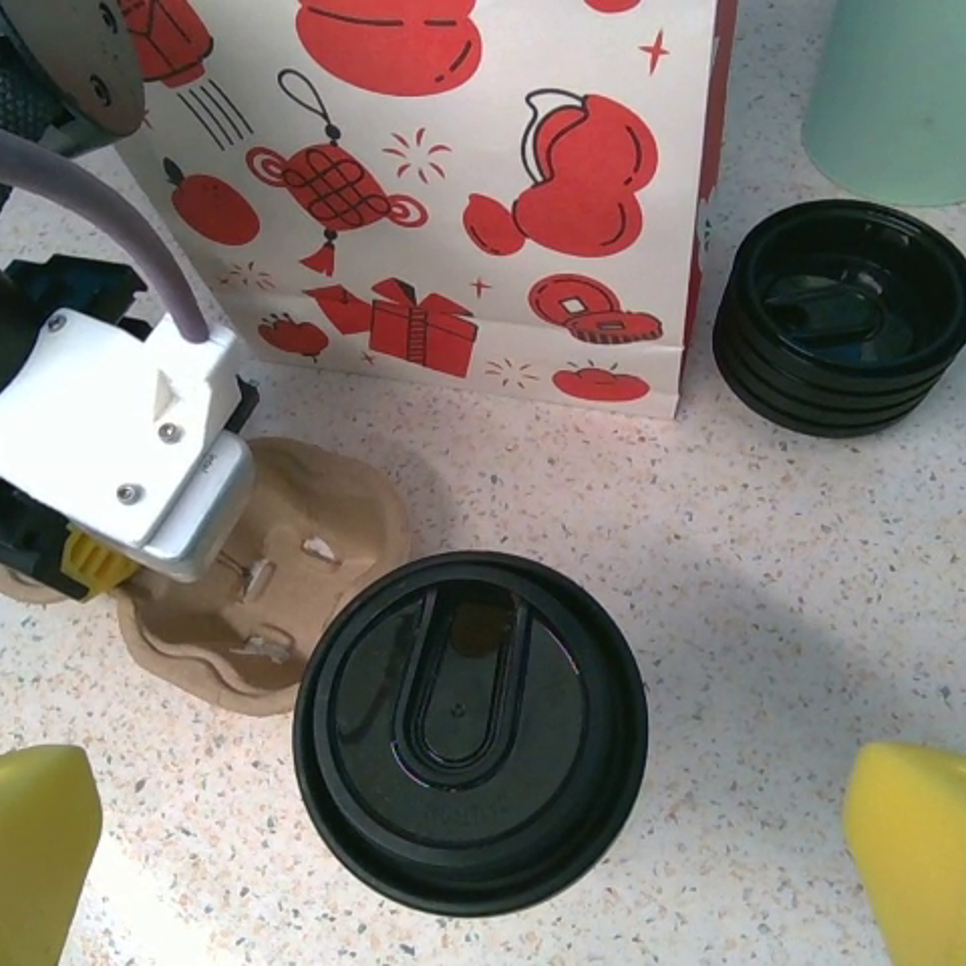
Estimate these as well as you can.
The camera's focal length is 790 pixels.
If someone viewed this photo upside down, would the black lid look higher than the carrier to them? yes
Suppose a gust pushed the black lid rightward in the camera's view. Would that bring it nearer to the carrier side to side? no
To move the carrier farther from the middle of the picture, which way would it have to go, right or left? left
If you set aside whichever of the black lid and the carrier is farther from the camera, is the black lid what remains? yes
